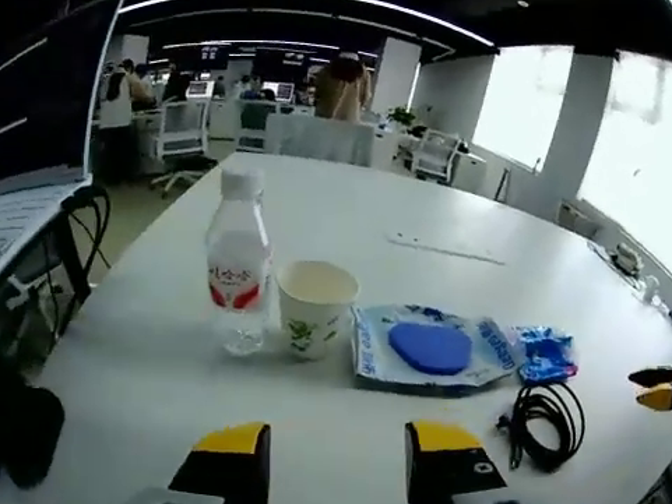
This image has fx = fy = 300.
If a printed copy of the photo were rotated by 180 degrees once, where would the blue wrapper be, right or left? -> left
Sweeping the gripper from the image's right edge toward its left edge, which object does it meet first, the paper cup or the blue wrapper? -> the blue wrapper
